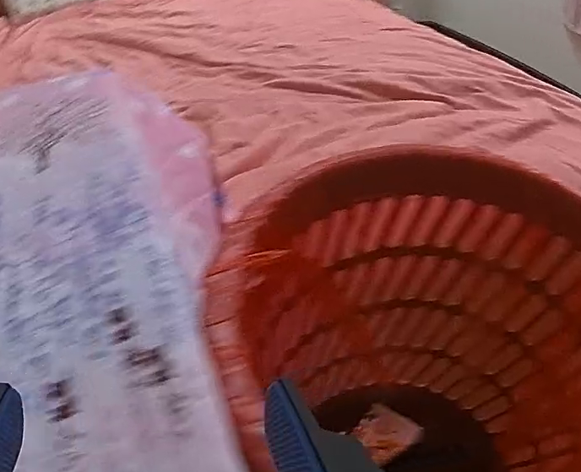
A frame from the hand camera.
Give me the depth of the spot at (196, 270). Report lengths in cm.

roughly 25.8 cm

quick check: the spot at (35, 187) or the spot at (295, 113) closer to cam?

the spot at (35, 187)

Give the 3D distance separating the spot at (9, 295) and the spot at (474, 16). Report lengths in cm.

roughly 306.9 cm

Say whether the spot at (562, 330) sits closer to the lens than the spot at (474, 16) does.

yes

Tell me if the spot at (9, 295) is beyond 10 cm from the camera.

yes

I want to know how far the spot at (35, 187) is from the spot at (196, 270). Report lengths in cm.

roughly 12.6 cm

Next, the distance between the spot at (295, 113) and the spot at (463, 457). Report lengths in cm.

roughly 72.5 cm

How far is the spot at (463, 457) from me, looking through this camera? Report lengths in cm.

roughly 42.1 cm

